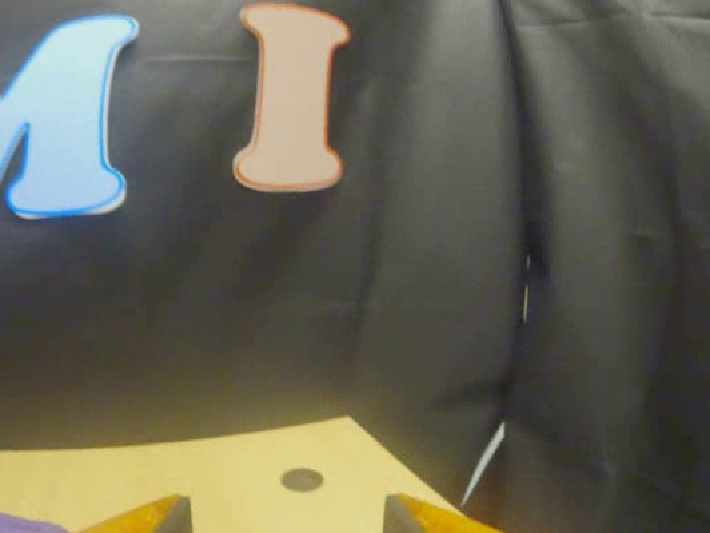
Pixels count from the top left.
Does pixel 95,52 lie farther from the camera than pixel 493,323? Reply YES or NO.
NO

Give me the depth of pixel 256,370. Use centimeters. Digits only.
60.2

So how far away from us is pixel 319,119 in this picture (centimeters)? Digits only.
52.1

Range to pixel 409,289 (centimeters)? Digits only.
61.0

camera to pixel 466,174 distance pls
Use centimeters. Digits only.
57.3

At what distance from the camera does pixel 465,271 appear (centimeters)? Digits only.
60.0

